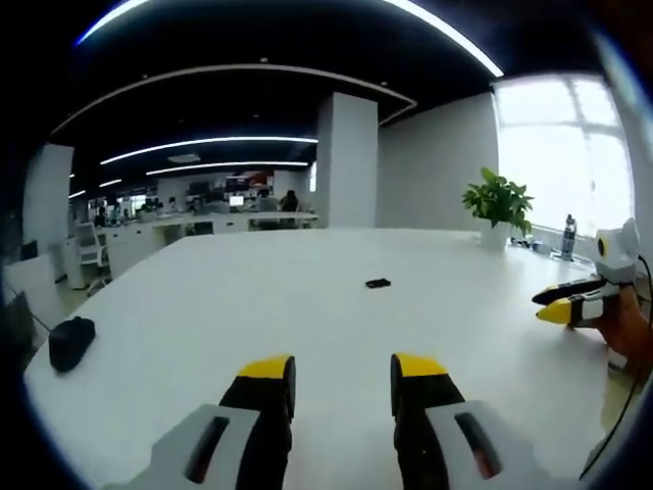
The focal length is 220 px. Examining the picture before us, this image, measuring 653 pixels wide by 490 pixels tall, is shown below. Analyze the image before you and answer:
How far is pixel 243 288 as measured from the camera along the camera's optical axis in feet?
1.006

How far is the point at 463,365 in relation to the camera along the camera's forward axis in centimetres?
15.5

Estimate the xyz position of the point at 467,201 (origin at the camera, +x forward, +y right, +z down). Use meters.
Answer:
(0.912, 0.657, -0.272)

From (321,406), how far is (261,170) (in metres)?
5.651

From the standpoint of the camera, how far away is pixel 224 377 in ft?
0.447

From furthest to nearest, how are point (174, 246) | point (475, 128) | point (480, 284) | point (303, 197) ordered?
point (303, 197) → point (475, 128) → point (174, 246) → point (480, 284)

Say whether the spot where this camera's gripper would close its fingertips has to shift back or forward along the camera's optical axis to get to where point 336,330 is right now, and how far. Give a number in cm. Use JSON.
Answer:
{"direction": "forward", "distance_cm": 9.6}

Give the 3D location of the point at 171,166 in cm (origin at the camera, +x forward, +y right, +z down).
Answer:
(397.6, -414.7, -226.1)

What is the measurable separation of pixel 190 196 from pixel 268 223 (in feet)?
10.010

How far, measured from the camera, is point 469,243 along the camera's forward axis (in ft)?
2.788

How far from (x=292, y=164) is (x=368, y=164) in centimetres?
280.3

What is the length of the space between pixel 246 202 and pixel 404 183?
286.3 centimetres

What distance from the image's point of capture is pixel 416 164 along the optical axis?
303.2 cm

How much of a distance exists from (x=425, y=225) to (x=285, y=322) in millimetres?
3131

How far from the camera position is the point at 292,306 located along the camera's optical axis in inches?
10.45

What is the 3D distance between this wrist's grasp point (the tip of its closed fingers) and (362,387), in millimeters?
57

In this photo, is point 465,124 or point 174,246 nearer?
point 174,246

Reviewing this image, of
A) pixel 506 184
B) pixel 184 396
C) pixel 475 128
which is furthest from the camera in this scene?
pixel 475 128

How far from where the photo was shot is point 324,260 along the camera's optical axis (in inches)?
18.82

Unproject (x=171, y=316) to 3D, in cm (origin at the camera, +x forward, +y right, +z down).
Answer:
(20.0, -19.8, 7.3)

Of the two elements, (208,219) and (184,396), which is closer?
(184,396)

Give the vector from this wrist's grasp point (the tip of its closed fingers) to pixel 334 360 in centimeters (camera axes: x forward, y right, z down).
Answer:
(4.8, 0.1, 4.0)

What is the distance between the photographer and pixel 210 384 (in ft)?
0.409

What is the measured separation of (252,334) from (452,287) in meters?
0.328

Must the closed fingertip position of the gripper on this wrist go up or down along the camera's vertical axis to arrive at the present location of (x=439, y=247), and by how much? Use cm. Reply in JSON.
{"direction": "up", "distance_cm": 8.1}

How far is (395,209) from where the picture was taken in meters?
3.606
